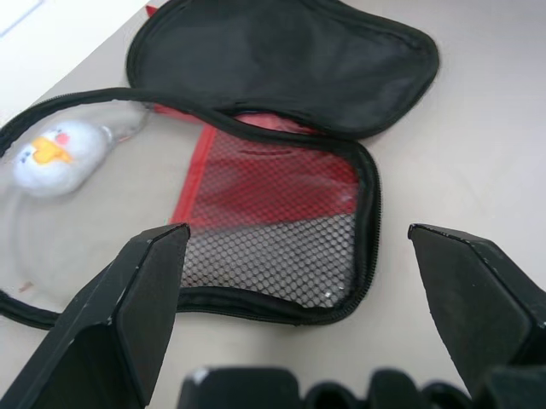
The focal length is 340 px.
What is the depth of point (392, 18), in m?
0.254
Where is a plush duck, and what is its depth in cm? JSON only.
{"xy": [63, 157], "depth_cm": 25.2}
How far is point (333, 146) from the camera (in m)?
0.211
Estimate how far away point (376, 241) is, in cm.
17.8
